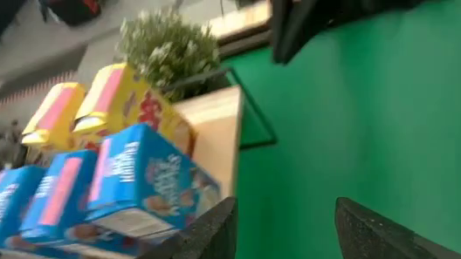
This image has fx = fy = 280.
find the forward offset of the glossy blue cardboard cereal box at 6,201 from the fingertips along the gripper's pointing direction
Measure in millimetres. A rough figure will do.
Around 110 millimetres
So is the glossy blue cardboard cereal box at 6,201 left of the fingers, or right of them?
Left
